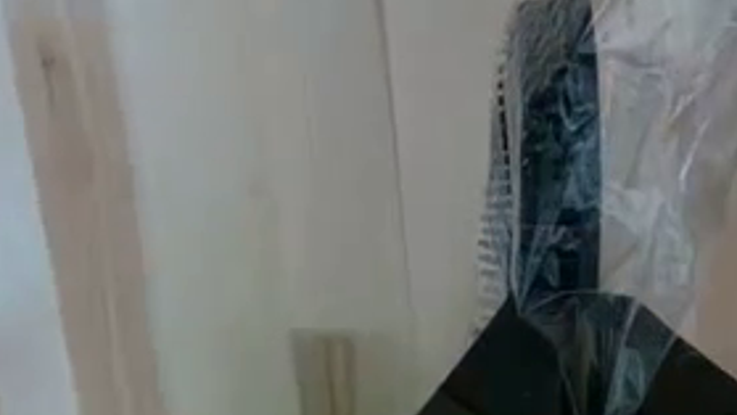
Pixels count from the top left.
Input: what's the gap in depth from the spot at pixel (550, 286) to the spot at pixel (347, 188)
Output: approximately 6.9 inches
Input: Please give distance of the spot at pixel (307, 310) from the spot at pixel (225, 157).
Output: approximately 2.2 inches
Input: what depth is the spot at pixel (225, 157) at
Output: approximately 11.2 inches
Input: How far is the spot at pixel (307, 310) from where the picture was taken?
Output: approximately 11.4 inches
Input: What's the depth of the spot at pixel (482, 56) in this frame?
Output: approximately 9.6 inches
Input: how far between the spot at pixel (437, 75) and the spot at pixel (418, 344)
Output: approximately 3.5 inches
